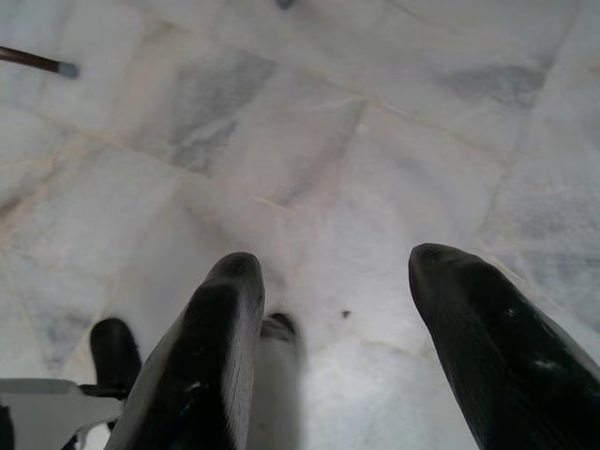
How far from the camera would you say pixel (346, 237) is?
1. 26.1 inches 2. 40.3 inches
1
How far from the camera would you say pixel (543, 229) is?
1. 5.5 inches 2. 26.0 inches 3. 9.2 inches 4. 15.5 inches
2
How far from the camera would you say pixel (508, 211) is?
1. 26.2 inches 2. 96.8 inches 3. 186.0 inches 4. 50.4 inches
1
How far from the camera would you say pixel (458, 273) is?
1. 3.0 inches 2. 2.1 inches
1
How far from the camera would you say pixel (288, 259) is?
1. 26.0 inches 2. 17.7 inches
1
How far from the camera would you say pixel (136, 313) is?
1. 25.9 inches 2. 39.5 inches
1
